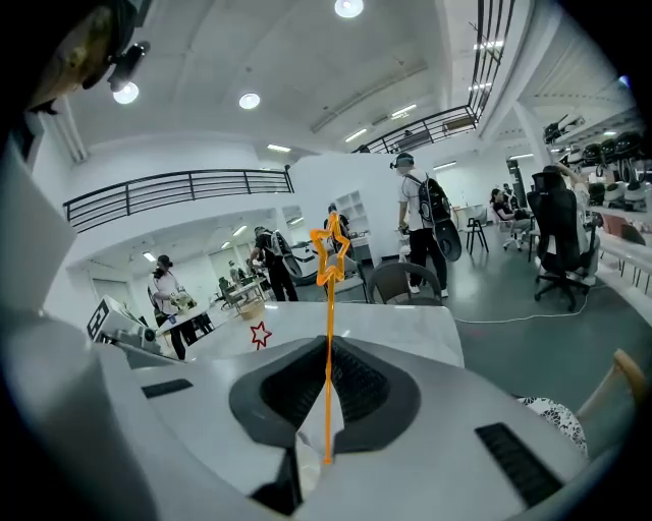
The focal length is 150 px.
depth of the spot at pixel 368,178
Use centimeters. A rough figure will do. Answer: about 338 cm
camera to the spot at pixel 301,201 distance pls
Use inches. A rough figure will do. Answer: about 184 in
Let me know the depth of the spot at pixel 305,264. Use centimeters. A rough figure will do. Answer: about 393 cm
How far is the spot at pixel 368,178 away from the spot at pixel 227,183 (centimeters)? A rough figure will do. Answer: about 361 cm
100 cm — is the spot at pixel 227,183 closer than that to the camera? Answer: no
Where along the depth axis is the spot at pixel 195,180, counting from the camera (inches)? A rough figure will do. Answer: about 107 in
